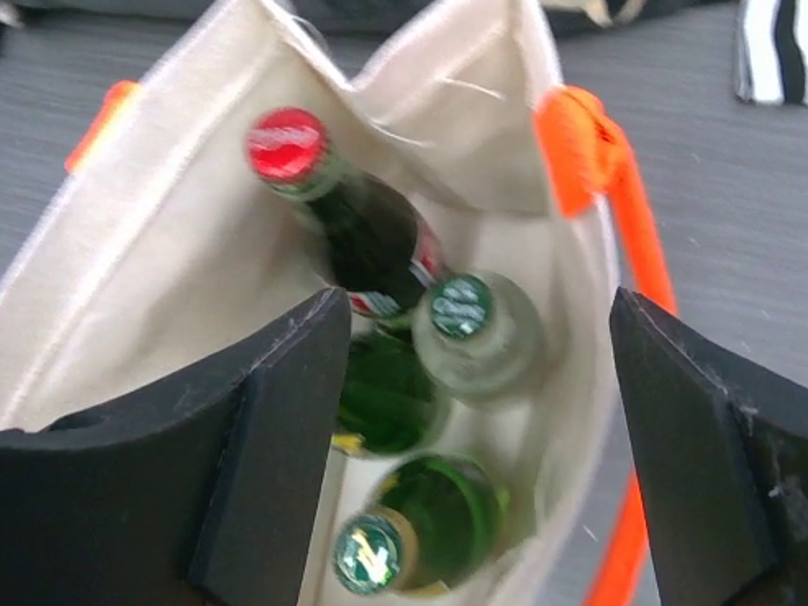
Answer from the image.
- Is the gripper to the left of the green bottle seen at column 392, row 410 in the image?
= No.
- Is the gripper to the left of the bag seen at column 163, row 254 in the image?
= No.
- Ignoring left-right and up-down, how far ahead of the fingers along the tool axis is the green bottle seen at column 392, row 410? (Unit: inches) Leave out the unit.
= 2.1
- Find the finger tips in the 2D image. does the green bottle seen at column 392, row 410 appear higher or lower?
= Lower.
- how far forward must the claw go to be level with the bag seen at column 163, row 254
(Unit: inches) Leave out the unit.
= 2.9
